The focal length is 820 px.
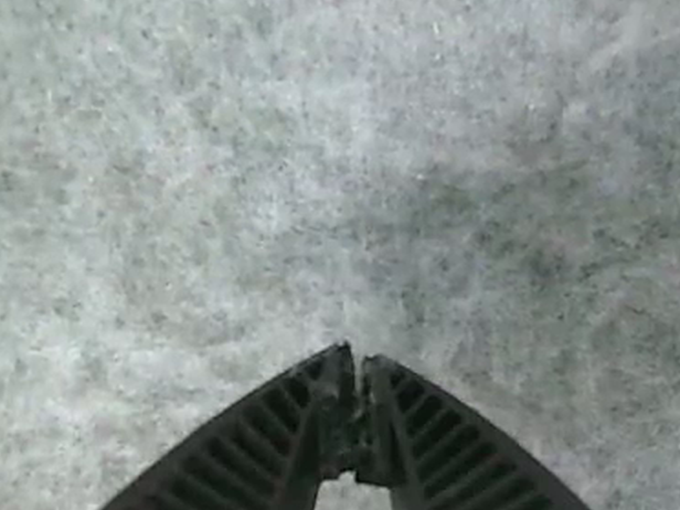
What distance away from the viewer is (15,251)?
14.4 centimetres

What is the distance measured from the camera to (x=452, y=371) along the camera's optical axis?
0.453 feet

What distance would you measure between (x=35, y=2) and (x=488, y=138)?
0.08m

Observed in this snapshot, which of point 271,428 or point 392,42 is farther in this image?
point 392,42

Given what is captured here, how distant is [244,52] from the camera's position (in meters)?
0.14

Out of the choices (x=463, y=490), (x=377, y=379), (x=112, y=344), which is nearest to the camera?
(x=463, y=490)

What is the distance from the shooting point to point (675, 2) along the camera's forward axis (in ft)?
0.42

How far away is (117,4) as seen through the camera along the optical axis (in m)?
0.14

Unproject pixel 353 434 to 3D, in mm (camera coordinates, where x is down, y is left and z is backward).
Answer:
(26, -2, -120)

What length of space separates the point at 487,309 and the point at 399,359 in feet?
0.06

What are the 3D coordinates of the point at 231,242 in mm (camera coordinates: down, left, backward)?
(-2, 18, -141)

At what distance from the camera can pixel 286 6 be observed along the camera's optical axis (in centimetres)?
13.6

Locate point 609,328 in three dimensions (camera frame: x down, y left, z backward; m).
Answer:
(0.012, -0.045, -0.135)

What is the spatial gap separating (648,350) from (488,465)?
47 millimetres

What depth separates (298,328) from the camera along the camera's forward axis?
140mm

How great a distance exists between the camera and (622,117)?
13.1 centimetres

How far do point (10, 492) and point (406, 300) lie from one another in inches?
2.97

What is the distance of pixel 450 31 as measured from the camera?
0.13 m

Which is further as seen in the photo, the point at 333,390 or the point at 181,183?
the point at 181,183

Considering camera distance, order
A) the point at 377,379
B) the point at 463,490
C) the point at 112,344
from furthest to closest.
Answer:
the point at 112,344, the point at 377,379, the point at 463,490

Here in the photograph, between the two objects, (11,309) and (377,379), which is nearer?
(377,379)

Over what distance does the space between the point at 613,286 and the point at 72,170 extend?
0.302 feet
